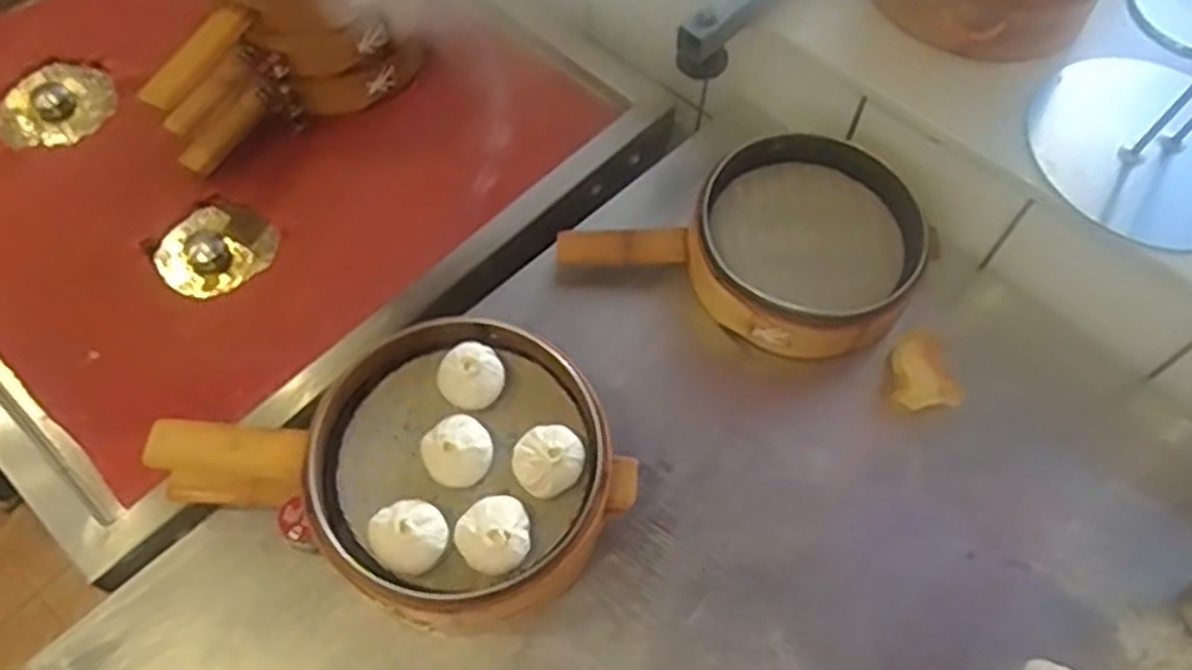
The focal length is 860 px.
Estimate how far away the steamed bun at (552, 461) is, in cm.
54.1
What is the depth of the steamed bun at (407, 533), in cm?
51.7
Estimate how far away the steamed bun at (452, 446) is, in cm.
54.1
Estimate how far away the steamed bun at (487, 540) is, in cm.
51.8
